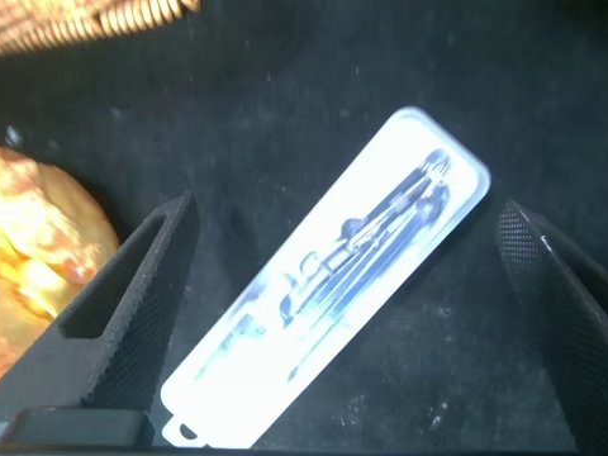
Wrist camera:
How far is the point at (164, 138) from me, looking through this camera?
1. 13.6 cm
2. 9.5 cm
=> 1. 13.6 cm
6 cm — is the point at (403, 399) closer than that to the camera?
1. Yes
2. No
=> 2. No
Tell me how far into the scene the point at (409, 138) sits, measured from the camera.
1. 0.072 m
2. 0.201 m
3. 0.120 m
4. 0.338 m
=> 3. 0.120 m
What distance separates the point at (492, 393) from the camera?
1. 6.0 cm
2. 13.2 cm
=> 2. 13.2 cm
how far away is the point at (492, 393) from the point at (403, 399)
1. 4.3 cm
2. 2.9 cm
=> 2. 2.9 cm
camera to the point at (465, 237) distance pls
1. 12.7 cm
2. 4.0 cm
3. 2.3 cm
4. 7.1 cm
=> 1. 12.7 cm
